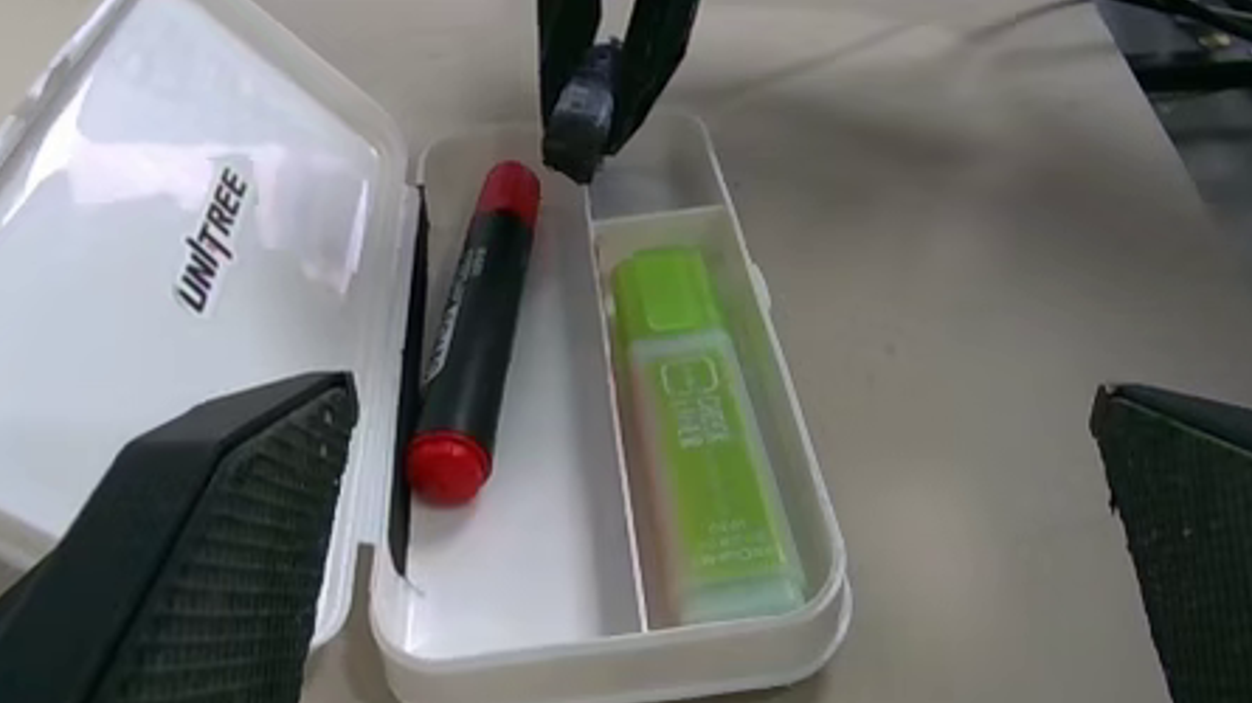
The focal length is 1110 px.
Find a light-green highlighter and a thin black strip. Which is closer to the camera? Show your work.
Light-green highlighter: at (704, 420), depth ≈ 23.1 cm
Thin black strip: at (409, 355), depth ≈ 26.3 cm
Depths: 23.1 < 26.3
Answer: light-green highlighter
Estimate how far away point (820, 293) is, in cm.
29.4
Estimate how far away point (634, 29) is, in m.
0.31
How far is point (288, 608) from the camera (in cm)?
8.6
